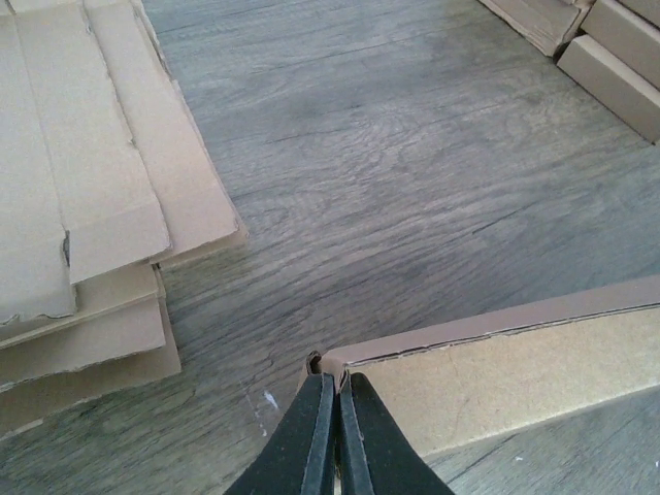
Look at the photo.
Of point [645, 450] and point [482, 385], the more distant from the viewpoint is point [645, 450].
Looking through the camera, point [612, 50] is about 41.0 cm away.
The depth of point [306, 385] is 8.4 cm.
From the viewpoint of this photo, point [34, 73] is 31.9 cm away.
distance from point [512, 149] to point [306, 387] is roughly 34.9 cm
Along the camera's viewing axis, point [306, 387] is 8.3 cm out.
